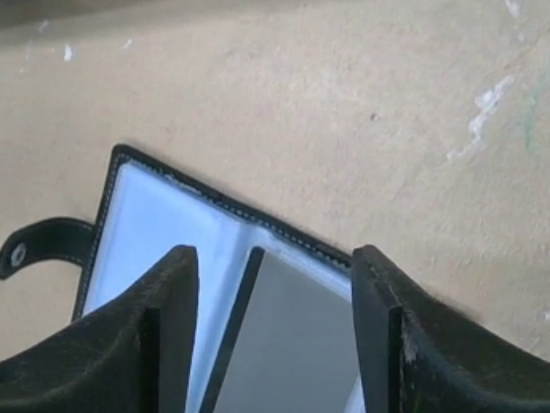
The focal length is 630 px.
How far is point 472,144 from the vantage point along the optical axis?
0.189 m

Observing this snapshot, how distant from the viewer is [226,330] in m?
0.233

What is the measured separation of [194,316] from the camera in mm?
137

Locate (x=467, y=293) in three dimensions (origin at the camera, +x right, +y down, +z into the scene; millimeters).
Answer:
(59, 27, 193)

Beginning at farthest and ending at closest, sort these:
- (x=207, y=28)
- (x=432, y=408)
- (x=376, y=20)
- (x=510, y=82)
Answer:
(x=207, y=28)
(x=376, y=20)
(x=510, y=82)
(x=432, y=408)

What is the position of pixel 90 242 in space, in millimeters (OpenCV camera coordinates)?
(-80, 16, 273)

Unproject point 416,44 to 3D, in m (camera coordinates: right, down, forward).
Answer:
(0.044, -0.051, 0.196)

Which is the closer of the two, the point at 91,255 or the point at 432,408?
the point at 432,408

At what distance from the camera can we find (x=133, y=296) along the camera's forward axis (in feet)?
0.358

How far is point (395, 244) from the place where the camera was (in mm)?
204

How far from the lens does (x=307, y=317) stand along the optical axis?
21.4cm

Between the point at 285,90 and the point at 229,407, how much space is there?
11.8 cm

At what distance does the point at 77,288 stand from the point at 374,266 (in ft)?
0.617

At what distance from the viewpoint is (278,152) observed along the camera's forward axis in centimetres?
22.6

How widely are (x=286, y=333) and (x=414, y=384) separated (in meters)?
0.144

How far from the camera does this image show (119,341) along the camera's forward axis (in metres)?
0.089

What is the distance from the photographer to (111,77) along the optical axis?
0.268 meters

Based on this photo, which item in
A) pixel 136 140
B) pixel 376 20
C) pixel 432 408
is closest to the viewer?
pixel 432 408

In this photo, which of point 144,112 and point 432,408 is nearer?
point 432,408

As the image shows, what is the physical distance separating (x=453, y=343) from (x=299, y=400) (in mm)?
140

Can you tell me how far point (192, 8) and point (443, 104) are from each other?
0.107 metres

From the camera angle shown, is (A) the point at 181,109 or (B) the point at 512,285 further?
(A) the point at 181,109

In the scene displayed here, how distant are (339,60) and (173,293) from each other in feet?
0.404
